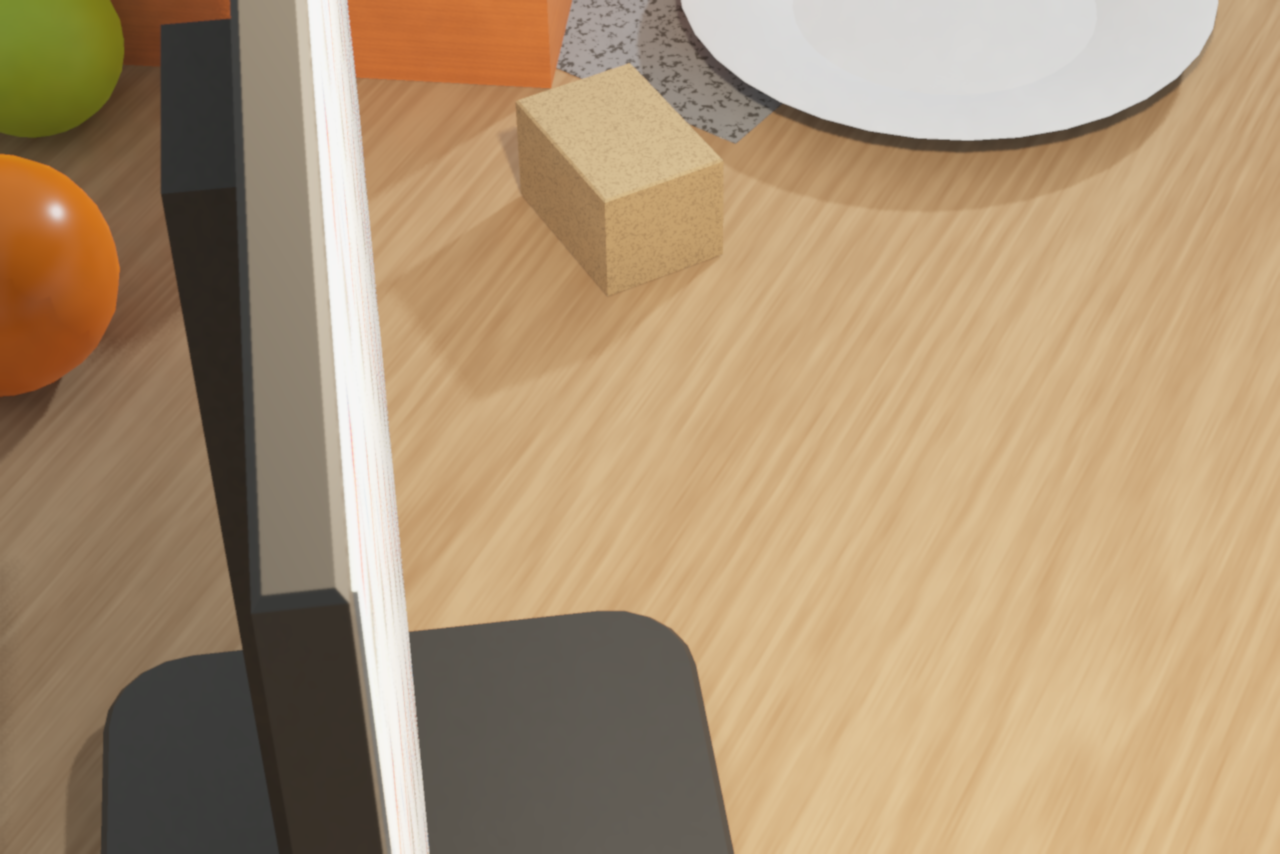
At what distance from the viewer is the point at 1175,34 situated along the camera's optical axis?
0.97m

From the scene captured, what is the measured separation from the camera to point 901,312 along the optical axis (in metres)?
0.88

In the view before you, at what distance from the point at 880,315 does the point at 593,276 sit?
0.10m

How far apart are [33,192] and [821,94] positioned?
0.953 ft

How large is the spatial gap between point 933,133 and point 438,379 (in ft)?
0.67

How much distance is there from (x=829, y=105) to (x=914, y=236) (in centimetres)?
6.5

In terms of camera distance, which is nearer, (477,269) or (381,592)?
(381,592)

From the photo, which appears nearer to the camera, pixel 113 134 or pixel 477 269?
pixel 477 269

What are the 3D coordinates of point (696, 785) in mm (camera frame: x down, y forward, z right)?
(99, 717, 16)

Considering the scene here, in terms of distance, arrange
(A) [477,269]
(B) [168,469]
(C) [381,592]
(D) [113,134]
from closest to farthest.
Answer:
1. (C) [381,592]
2. (B) [168,469]
3. (A) [477,269]
4. (D) [113,134]

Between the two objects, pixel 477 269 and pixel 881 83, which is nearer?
pixel 477 269

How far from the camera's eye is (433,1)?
953mm

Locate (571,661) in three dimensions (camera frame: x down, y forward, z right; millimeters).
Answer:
(68, 751, -20)

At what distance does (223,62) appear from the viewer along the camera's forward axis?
0.51 meters

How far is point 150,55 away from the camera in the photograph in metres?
0.98

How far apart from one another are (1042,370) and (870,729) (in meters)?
0.17

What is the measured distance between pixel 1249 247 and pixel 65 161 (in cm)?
42.4

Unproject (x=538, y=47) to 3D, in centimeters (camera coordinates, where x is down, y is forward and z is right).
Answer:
(-14.0, 96.1, -3.8)

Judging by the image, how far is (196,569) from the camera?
0.79 m

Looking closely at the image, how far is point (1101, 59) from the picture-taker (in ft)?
3.17

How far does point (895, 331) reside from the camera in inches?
34.24

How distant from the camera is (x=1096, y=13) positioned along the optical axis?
99.6 centimetres

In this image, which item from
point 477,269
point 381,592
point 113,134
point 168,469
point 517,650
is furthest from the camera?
point 113,134
